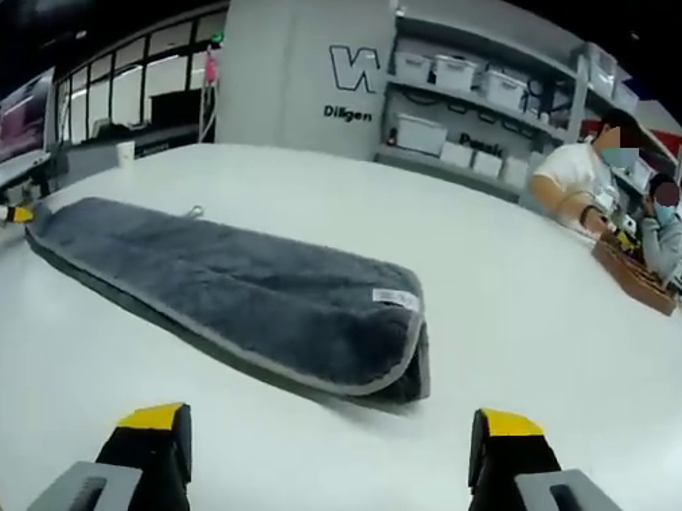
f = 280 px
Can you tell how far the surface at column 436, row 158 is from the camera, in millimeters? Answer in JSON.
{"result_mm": 2076}
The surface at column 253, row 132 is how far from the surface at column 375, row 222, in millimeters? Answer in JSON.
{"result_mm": 2620}
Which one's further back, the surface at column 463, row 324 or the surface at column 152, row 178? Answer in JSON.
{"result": "surface at column 152, row 178"}
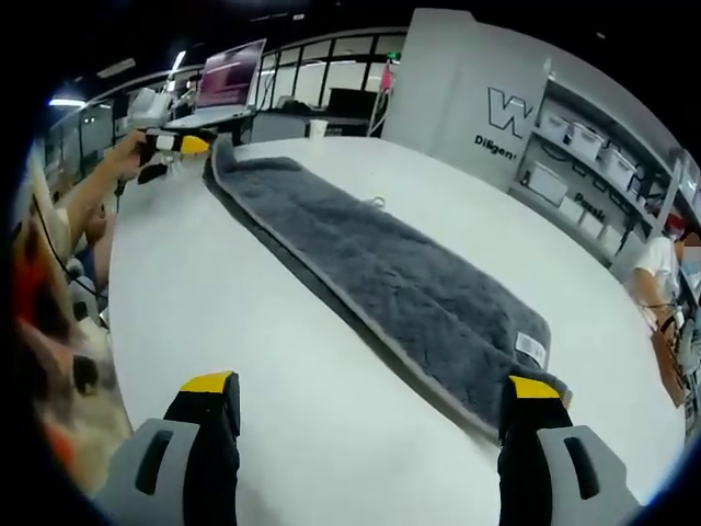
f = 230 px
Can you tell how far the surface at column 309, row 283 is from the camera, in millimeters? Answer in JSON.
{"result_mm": 232}
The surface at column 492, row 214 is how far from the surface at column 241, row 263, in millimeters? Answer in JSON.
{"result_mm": 587}
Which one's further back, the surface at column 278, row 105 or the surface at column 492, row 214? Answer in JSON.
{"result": "surface at column 278, row 105"}
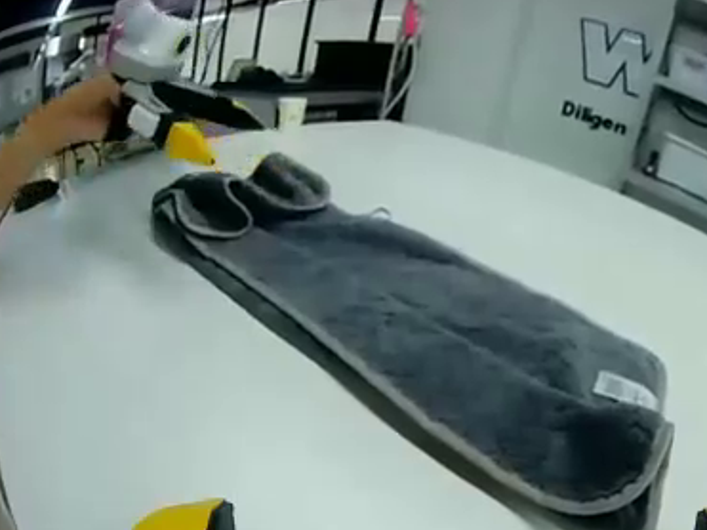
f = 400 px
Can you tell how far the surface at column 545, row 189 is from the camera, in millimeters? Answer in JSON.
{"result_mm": 736}
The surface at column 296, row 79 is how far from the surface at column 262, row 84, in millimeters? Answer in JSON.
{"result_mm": 526}
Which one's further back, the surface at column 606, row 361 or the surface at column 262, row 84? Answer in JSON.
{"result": "surface at column 262, row 84"}
